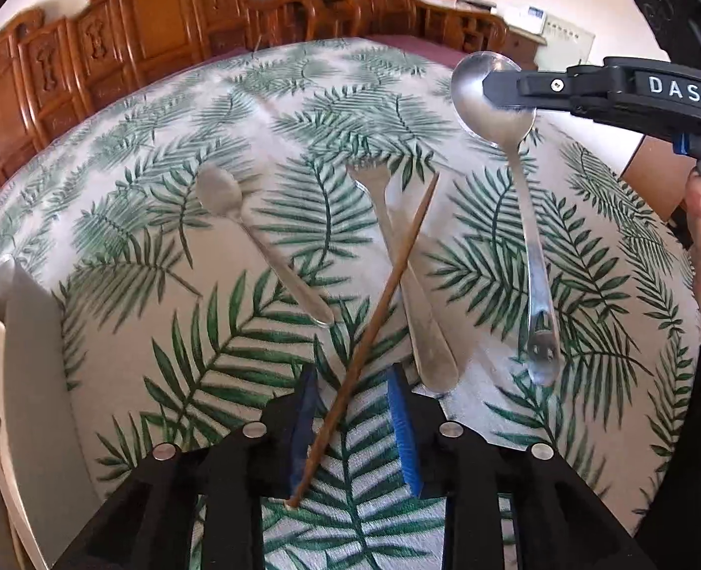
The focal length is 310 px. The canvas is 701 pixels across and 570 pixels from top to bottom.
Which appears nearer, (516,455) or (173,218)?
(516,455)

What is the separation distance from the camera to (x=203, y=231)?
0.579ft

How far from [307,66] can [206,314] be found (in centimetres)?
42.5

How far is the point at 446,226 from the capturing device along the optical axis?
0.184m

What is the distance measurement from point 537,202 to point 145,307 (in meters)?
0.287

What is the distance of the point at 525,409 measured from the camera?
121 millimetres

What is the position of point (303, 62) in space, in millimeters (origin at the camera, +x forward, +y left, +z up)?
(397, 78, 364)

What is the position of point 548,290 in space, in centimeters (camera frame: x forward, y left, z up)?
(11.2, -8.6, -0.2)

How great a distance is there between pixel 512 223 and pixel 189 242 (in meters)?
0.217

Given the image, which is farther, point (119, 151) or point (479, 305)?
point (119, 151)

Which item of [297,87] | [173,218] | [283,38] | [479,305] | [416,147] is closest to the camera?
[479,305]

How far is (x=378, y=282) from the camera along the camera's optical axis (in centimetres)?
15.8

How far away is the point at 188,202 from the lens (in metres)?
0.193

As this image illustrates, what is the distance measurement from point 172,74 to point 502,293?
1.245 m

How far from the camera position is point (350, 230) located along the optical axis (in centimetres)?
17.9

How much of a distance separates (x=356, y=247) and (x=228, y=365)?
93 millimetres

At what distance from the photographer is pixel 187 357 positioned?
0.131 metres

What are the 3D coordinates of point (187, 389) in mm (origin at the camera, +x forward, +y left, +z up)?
(122, 76, -48)

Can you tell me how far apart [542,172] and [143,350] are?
1.127 feet

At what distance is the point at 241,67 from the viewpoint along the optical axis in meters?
0.394

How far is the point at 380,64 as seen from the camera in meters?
0.393

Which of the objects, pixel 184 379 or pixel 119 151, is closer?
pixel 184 379

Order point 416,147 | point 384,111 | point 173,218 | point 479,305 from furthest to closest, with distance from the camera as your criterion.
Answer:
point 384,111 → point 416,147 → point 173,218 → point 479,305
